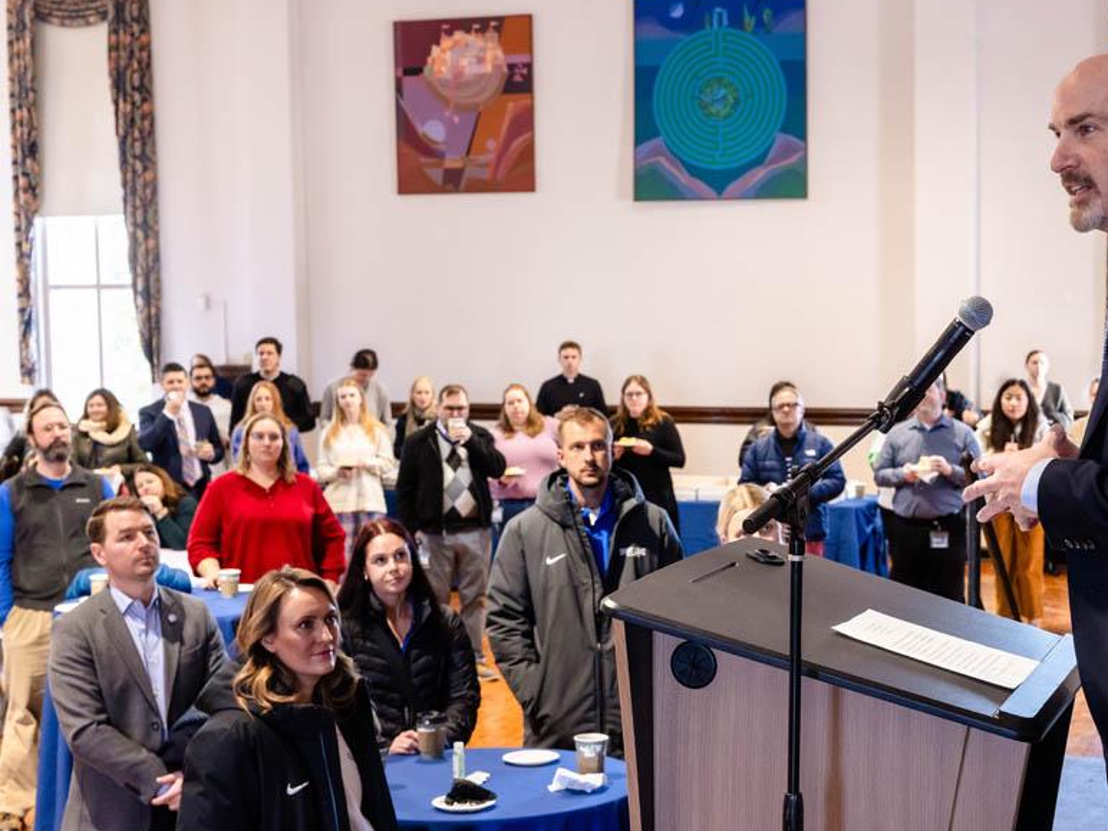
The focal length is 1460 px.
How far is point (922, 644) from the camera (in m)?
1.925
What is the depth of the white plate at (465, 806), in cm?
340.8
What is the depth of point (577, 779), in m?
3.528
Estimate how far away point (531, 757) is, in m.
3.795
